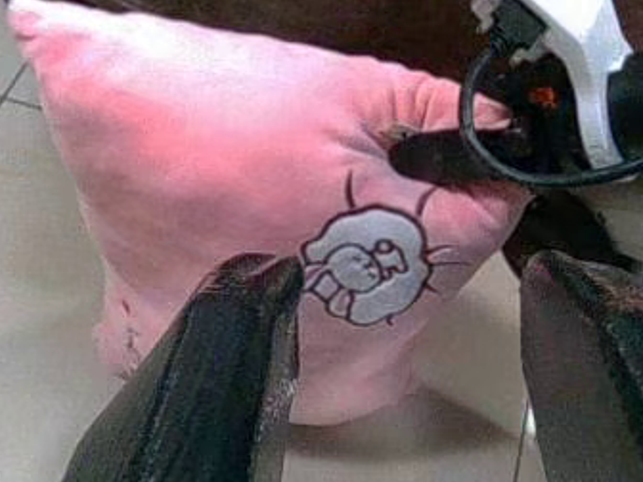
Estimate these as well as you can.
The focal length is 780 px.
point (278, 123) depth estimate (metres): 0.375
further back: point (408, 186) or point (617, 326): point (408, 186)
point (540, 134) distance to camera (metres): 0.355
